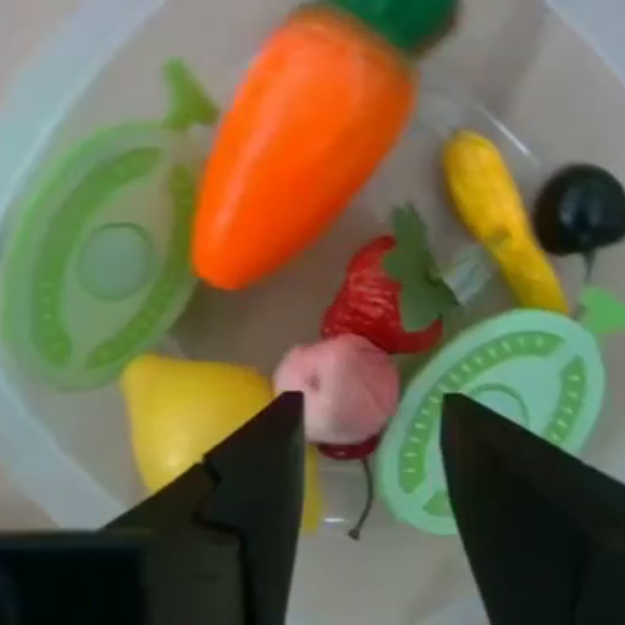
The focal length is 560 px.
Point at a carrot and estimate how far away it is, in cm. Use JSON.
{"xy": [323, 101], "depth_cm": 13.4}
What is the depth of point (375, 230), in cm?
18.0
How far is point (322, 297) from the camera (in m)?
0.182
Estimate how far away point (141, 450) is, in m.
0.165
